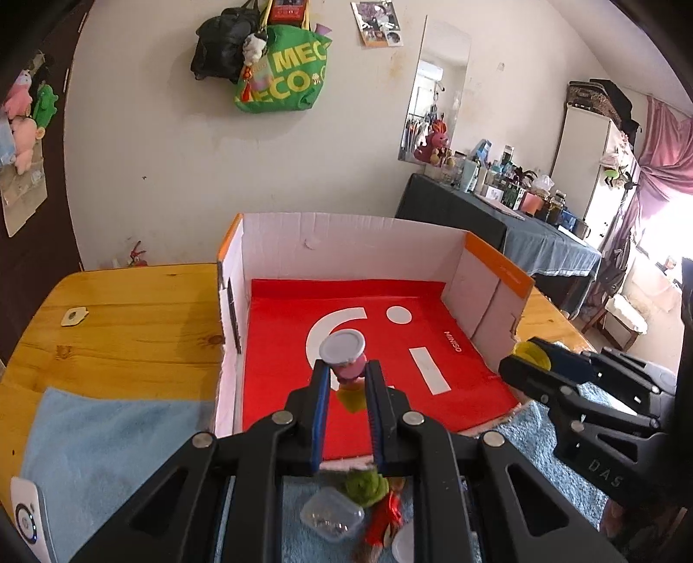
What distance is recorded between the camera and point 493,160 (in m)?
1.26

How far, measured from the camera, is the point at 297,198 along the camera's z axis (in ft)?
3.86

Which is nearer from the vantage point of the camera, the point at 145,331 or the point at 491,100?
the point at 145,331

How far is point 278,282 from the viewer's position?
0.991ft

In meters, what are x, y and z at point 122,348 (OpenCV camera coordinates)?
(-0.251, 0.054, 0.215)

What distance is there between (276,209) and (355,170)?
421 mm

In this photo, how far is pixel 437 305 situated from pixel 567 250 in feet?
3.64

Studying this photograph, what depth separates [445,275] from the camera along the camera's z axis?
347mm

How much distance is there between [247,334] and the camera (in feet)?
0.86

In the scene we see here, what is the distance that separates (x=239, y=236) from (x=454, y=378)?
259mm

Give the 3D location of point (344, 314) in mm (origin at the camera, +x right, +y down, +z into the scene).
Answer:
(-3, 16, 313)

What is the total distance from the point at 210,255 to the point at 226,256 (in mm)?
1214

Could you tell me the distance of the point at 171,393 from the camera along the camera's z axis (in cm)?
19.4

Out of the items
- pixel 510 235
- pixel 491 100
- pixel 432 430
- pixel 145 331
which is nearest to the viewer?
pixel 432 430

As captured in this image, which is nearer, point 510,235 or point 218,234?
point 510,235

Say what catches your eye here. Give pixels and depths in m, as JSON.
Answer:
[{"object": "cardboard box", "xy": [359, 236], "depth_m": 0.298}, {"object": "small figurine", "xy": [346, 359], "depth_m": 0.112}]

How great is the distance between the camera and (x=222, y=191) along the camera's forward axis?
104.1cm

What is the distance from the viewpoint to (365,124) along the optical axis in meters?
1.03
